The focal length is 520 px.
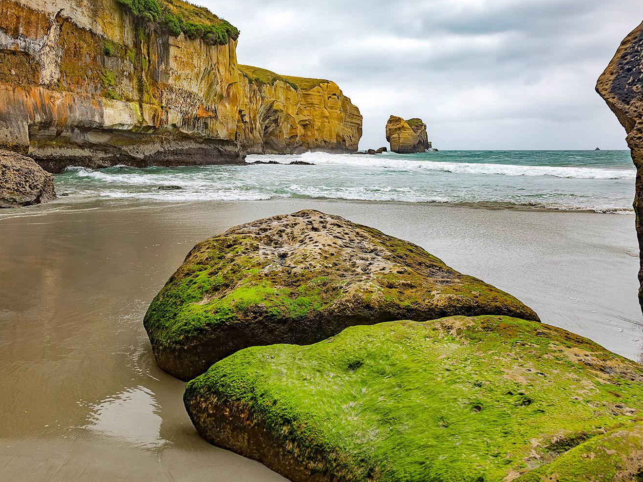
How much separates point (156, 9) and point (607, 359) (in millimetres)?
24298

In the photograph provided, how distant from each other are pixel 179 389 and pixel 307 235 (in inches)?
49.2

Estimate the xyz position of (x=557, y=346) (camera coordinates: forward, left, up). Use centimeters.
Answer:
(207, -89, -40)

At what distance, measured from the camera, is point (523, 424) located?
1671 millimetres

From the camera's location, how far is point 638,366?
2.07 meters

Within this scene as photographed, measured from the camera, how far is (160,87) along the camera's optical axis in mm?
23408

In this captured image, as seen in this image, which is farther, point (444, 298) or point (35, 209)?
point (35, 209)

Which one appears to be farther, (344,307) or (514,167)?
(514,167)

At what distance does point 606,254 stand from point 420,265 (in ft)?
11.9

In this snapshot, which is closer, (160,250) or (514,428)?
(514,428)

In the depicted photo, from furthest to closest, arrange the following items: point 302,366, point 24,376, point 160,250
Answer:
point 160,250, point 24,376, point 302,366

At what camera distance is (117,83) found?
20.3m

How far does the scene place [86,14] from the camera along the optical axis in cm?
1810

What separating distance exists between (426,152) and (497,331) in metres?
76.0

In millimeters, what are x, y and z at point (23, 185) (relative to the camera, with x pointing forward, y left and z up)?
(8894, 5282, 990)

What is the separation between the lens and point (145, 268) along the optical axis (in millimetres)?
4399

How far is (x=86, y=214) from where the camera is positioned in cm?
767

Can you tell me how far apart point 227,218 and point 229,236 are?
14.4 feet

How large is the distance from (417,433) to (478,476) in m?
0.22

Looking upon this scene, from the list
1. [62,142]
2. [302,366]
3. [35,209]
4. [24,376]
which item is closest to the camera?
[302,366]

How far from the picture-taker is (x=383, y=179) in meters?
16.7

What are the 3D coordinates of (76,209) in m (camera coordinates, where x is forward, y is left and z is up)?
(8.44, 4.09, 0.53)

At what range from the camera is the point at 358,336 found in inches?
87.0
